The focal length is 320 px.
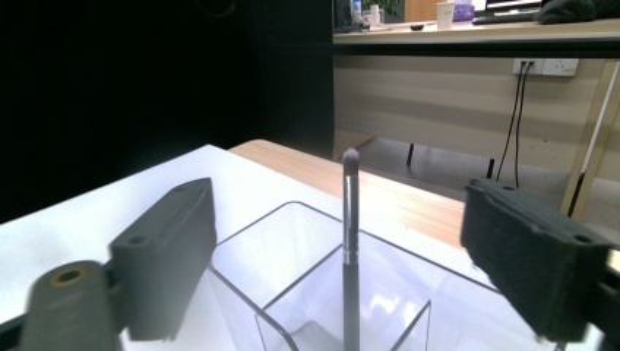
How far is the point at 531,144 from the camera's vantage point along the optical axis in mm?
1177

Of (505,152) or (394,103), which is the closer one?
(505,152)

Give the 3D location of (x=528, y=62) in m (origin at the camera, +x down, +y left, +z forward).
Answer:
(-0.380, -0.738, 1.061)

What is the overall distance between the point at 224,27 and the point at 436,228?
0.969 meters

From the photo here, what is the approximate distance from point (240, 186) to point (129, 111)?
660mm

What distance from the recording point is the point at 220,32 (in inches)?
40.14

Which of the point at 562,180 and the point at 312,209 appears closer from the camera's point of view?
the point at 312,209

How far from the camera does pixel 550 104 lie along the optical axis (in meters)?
1.089

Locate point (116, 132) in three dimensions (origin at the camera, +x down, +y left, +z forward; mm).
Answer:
(-118, 534, 874)

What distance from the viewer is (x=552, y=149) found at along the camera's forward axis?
114.8 centimetres

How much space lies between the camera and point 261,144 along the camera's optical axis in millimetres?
596

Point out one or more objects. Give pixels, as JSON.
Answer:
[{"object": "clear container", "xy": [322, 291]}]

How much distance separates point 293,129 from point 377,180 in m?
0.865

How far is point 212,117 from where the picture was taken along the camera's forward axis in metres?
1.067

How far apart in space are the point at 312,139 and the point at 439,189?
679 mm

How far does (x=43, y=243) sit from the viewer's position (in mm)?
344

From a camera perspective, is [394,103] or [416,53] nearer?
[416,53]

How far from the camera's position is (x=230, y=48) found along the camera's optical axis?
1060 mm
